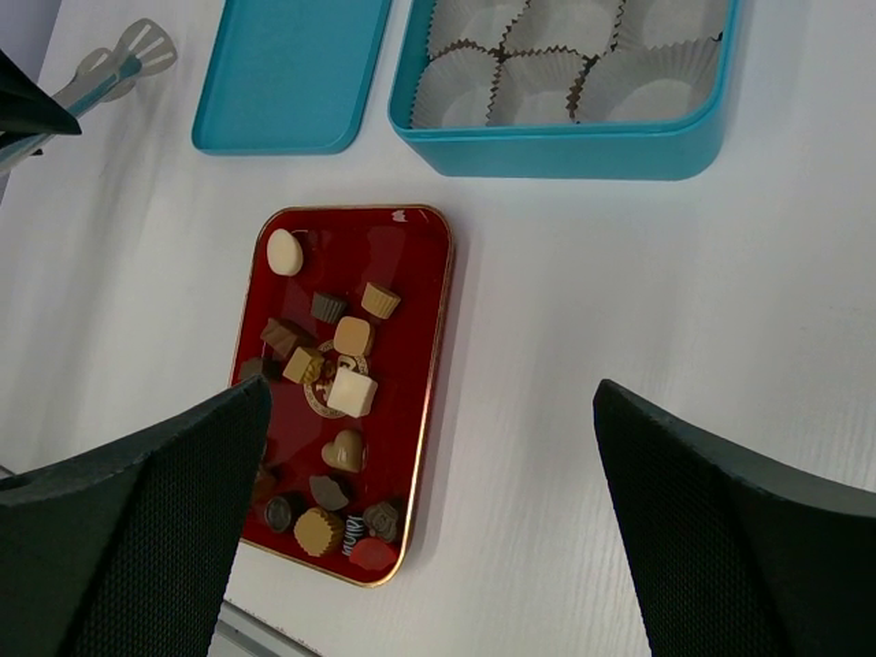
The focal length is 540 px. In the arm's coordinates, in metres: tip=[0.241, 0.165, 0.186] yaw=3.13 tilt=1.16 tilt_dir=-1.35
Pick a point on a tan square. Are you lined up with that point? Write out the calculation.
Tan square: pixel (353, 334)
Going straight down, the gripper lands at: (578, 424)
Error right in the picture ≈ -0.143 m
Error up in the picture ≈ 0.061 m
Picture right, in the arm's axes = (cos(yaw), sin(yaw)) = (cos(3.13), sin(3.13)) = (-1.000, 0.012)
Picture up, in the arm's axes = (-sin(yaw), cos(yaw)) = (-0.012, -1.000)
Move = error right × picture right + error up × picture up = -0.143 × (-1.000, 0.012) + 0.061 × (-0.012, -1.000) = (0.142, -0.063) m
New position = tip + move = (0.241, 0.165) + (0.142, -0.063) = (0.383, 0.102) m
Distance to move = √(0.142² + (-0.063)²) = 0.155 m
Lined up (within 0.02 m)? 0.155 ≥ 0.02, so no
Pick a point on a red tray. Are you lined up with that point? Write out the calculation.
Red tray: pixel (393, 247)
Going straight down, the gripper lands at: (578, 424)
Error right in the picture ≈ -0.119 m
Error up in the picture ≈ 0.123 m
Picture right, in the arm's axes = (cos(yaw), sin(yaw)) = (cos(3.13), sin(3.13)) = (-1.000, 0.012)
Picture up, in the arm's axes = (-sin(yaw), cos(yaw)) = (-0.012, -1.000)
Move = error right × picture right + error up × picture up = -0.119 × (-1.000, 0.012) + 0.123 × (-0.012, -1.000) = (0.118, -0.124) m
New position = tip + move = (0.241, 0.165) + (0.118, -0.124) = (0.359, 0.041) m
Distance to move = √(0.118² + (-0.124)²) = 0.171 m
Lined up (within 0.02 m)? 0.171 ≥ 0.02, so no
